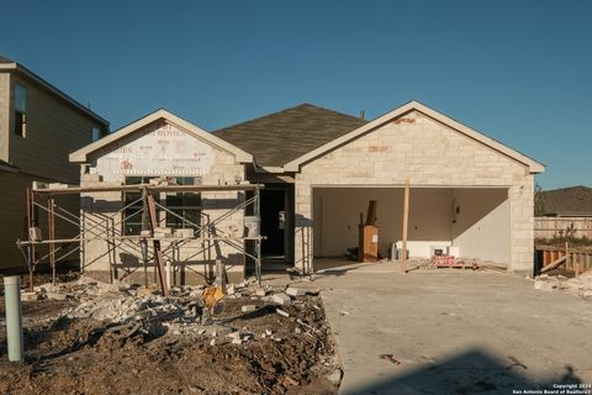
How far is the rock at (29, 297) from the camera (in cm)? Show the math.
Opposite edges: (20, 296), (38, 297)
Physical span ≈ 36.8 cm
Span in pixels = √((38 − 20)² + (297 − 296)²) = 18 px
Focal length ≈ 520 px
Depth = focal length × physical span ÷ span in pixels = 520 × 36.8 ÷ 18 = 1063.1 cm
